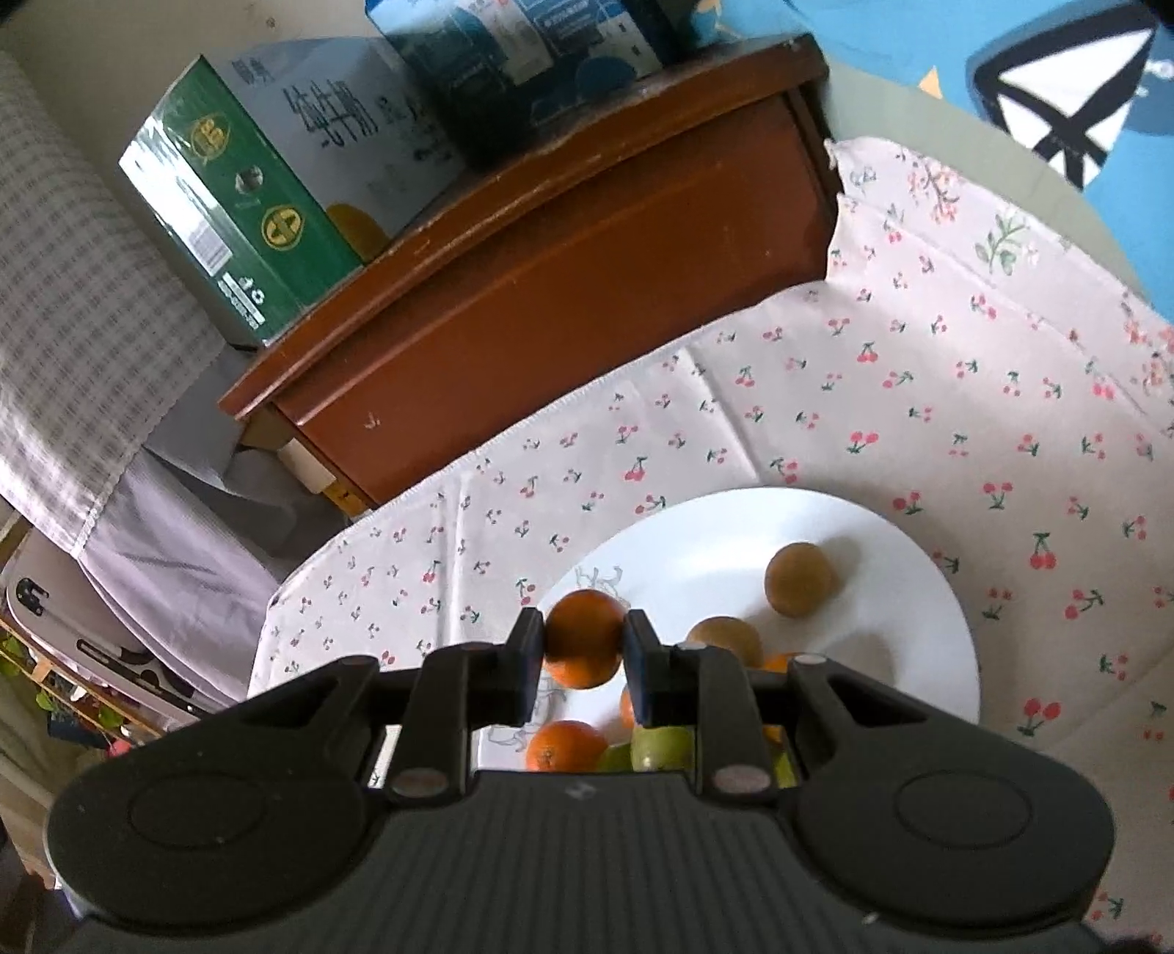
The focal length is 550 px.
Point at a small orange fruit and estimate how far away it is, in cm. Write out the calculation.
Position in the image: (585, 624)
Opposite edges: (578, 688), (587, 589)
Span in the image = √((587 − 578)² + (688 − 589)²) = 99 px
Actual span ≈ 2.6 cm
Depth = focal length × actual span ÷ span in the image = 550 × 2.6 ÷ 99 = 14.4 cm
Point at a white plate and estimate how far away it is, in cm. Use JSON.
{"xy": [695, 561], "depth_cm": 24.1}
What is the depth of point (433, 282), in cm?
32.2
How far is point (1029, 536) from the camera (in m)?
0.161
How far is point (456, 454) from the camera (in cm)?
42.2
